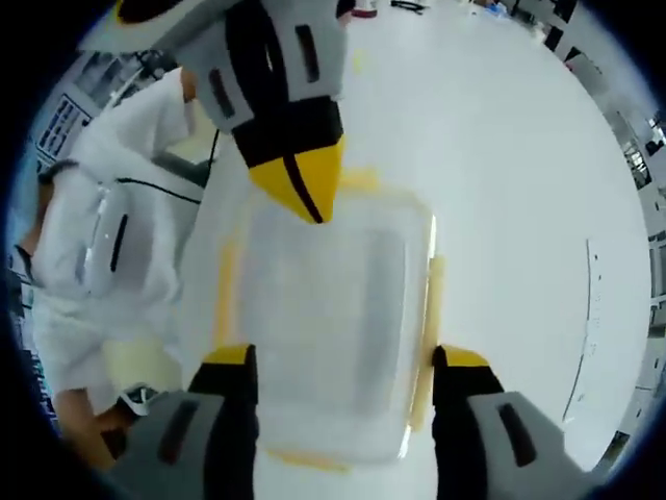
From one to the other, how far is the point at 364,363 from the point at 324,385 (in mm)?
44

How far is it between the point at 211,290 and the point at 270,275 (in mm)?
75

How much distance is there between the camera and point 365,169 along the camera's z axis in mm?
211

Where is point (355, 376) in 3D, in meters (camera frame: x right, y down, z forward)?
(0.009, 0.110, 0.174)

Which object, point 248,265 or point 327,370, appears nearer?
point 327,370

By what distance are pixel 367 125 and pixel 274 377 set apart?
288 mm

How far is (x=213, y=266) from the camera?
0.207 m

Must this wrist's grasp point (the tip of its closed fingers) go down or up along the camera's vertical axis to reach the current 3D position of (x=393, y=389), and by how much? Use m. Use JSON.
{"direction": "down", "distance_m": 0.068}

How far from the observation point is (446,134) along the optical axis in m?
0.212

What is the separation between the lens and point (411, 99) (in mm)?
227

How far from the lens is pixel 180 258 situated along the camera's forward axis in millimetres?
324

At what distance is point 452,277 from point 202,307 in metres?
0.259

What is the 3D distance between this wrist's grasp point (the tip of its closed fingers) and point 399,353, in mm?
67

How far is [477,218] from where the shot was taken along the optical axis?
7.48 inches

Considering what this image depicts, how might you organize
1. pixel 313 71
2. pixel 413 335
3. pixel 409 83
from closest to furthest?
pixel 313 71 < pixel 413 335 < pixel 409 83

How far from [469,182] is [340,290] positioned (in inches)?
6.86

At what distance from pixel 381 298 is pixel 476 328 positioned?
0.098 meters

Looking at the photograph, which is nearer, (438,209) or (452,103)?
(438,209)

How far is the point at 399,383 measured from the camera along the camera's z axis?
0.168 m

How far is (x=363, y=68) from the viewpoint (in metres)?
0.250

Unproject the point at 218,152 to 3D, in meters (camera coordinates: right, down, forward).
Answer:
(-0.174, -0.138, 0.240)

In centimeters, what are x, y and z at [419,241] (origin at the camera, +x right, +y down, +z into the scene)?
(6.8, -1.1, 19.2)

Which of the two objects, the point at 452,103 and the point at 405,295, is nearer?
the point at 405,295

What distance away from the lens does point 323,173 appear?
94 millimetres

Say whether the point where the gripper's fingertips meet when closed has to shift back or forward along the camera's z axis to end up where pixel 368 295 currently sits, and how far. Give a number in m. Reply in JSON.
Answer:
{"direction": "forward", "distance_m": 0.059}

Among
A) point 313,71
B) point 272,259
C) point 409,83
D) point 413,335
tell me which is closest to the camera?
point 313,71

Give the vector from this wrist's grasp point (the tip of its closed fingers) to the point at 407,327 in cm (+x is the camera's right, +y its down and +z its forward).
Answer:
(4.3, 0.9, 5.0)
